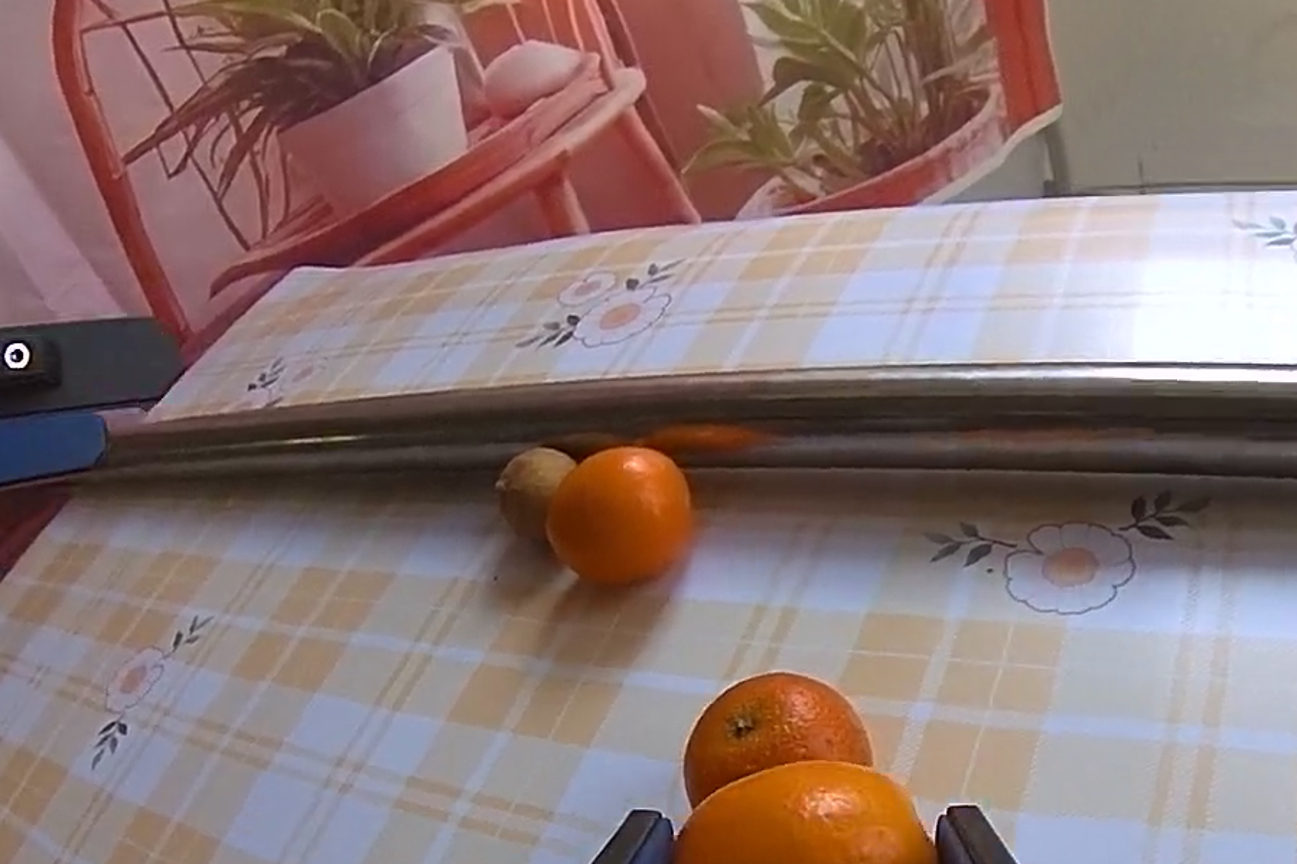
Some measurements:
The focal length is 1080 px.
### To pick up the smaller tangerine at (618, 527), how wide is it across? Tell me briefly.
Looks like 1.6 inches.

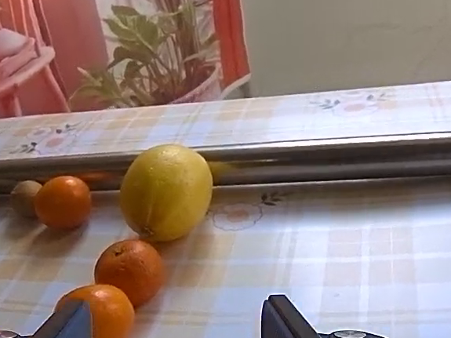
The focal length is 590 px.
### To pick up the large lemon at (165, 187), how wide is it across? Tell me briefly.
Looks like 2.1 inches.

